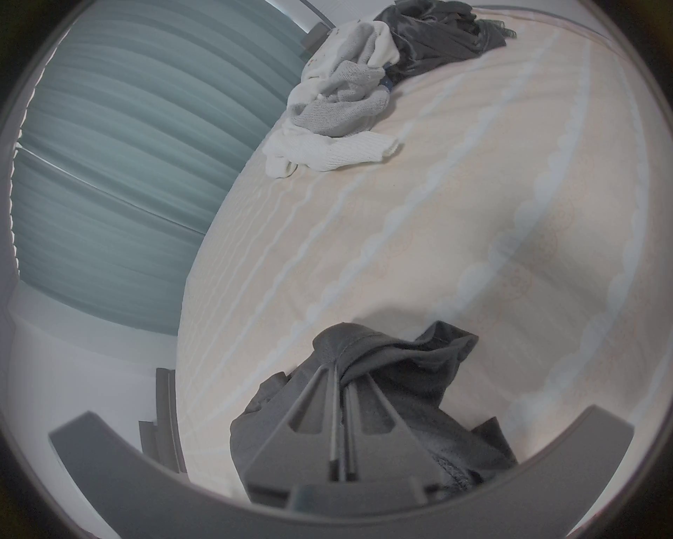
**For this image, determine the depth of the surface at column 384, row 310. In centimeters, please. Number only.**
12.8

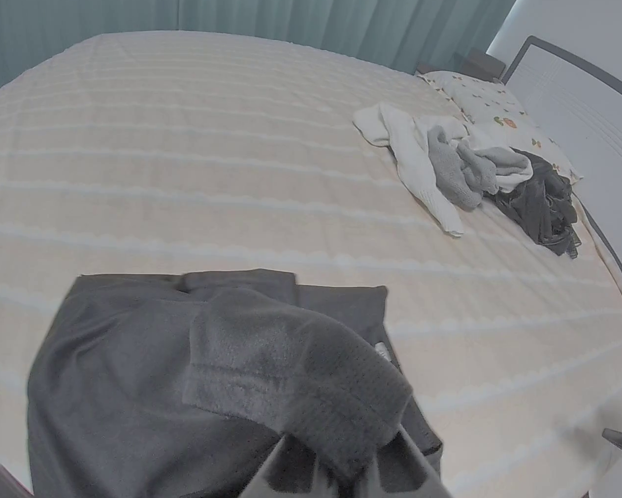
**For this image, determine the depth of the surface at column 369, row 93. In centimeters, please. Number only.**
64.1

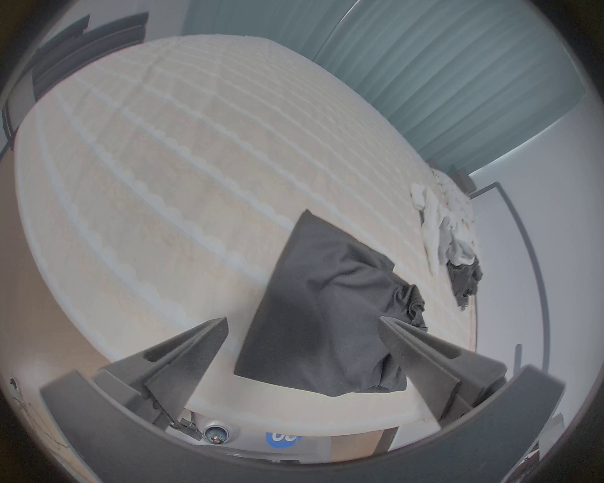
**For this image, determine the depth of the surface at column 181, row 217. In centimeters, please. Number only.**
15.2

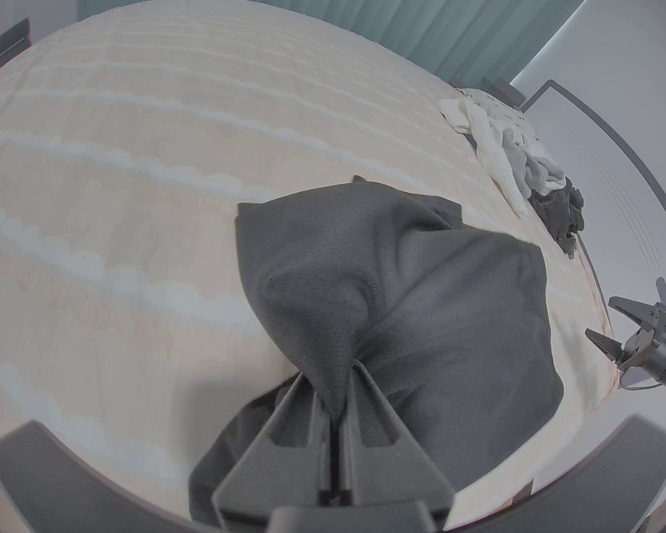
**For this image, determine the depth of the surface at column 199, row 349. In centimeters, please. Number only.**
8.7

